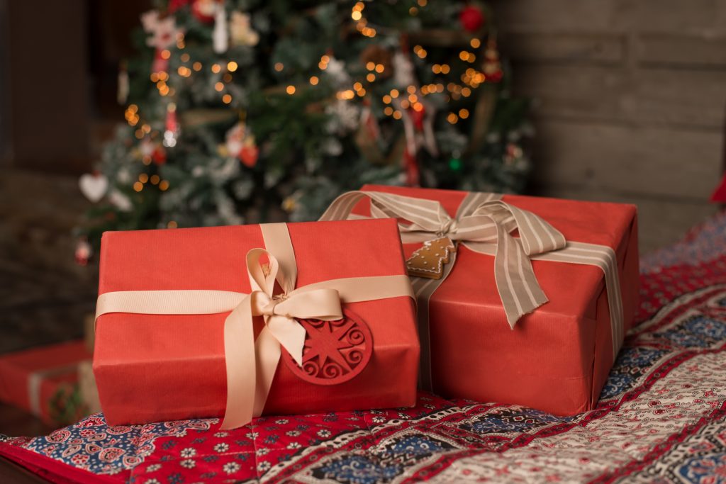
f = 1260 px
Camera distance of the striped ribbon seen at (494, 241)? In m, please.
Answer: About 1.329 m.
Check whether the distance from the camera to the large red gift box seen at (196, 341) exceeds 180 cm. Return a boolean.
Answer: False
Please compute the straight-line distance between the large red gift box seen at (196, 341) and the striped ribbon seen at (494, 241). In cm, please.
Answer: I get 35.4 cm.
